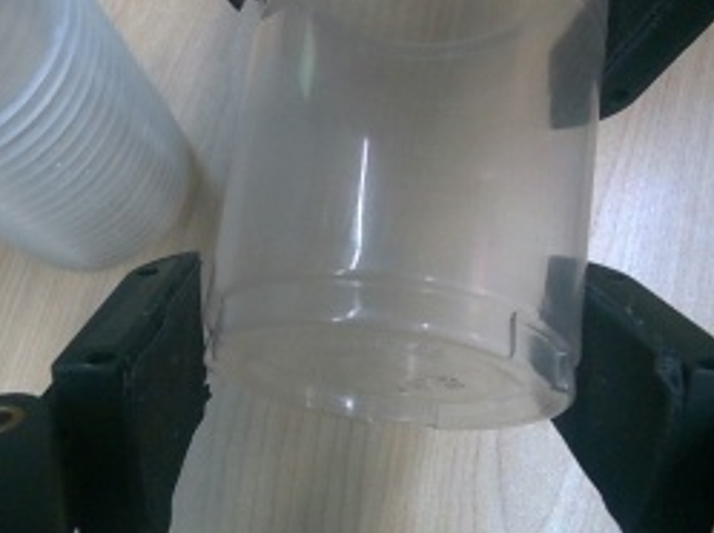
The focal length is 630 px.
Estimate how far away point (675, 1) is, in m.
0.090
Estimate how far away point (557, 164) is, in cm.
7.6
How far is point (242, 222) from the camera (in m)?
0.078
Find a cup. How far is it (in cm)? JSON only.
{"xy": [394, 293], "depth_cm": 6.7}
